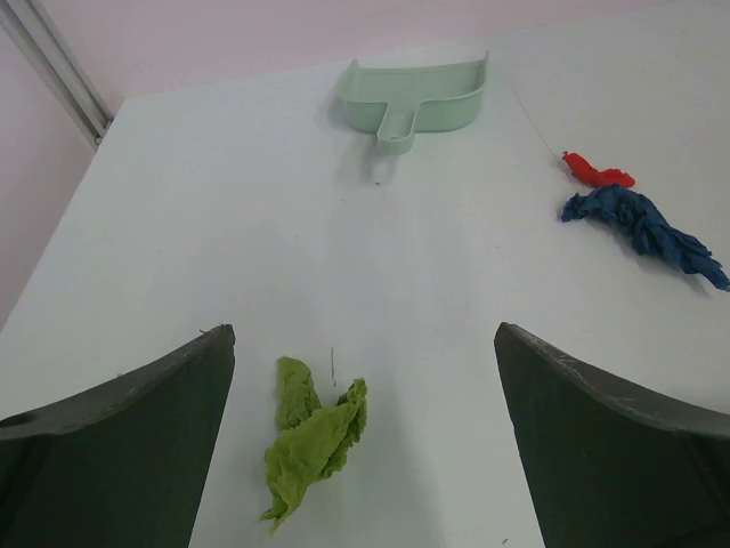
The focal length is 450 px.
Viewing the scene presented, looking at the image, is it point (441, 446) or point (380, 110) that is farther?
point (380, 110)

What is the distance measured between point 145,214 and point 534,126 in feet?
1.127

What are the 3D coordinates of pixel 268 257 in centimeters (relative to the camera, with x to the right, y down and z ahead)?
(-7.4, -1.5, 32.8)

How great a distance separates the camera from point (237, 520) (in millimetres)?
219

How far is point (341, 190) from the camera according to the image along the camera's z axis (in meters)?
0.364

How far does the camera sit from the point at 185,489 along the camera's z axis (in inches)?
4.34

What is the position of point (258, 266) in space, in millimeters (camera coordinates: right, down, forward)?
(-80, -8, 324)

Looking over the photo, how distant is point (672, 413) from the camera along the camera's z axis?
7.4cm

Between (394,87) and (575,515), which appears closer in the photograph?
(575,515)

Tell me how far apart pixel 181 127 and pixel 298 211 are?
0.205m

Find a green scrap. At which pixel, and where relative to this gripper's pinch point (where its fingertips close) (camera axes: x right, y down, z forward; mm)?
(310, 436), offset (-24, 54, 52)

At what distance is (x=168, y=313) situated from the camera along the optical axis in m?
0.308

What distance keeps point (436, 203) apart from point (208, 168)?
21.7 centimetres

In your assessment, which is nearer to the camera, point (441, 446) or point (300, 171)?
point (441, 446)

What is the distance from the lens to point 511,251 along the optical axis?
300 mm

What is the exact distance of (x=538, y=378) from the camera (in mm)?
111

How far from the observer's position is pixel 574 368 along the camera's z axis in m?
0.102

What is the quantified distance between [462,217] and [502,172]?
58 mm
